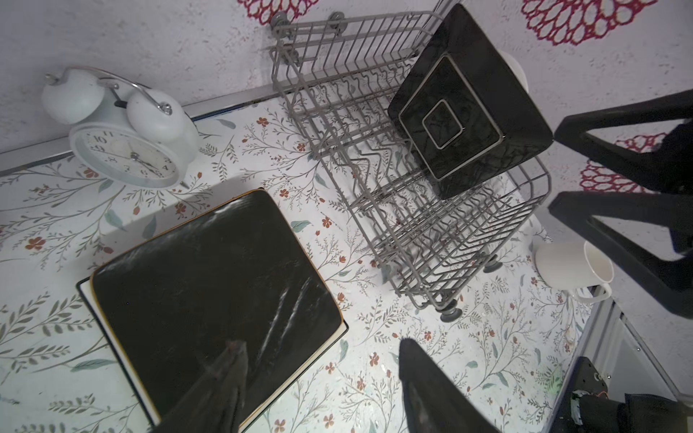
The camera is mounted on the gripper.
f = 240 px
Operator: depth from camera for point (237, 416)
Reply in plain English.
Robot: Point (237, 416) appears at a camera distance of 3.2 inches.
Operator: What depth does the camera see the white alarm clock at (127, 149) at? Reply in plain English.
Robot: In this image, the depth of the white alarm clock at (127, 149) is roughly 10.4 inches.
Operator: is point (122, 104) closer than 14 inches to the camera
(yes/no)
Robot: Yes.
Operator: Give me the depth of point (551, 310). Reply in plain English.
Robot: From the lens, point (551, 310) is about 20.1 inches away.
Operator: So is point (392, 141) further from the camera than 30 inches, would you say? (yes/no)
Robot: No.
